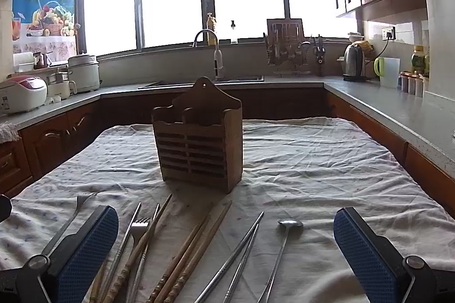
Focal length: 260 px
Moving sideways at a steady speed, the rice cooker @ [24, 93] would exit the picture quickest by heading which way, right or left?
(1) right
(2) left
2

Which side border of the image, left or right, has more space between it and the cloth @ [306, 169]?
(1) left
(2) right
1

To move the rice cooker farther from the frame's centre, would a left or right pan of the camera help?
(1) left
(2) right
2

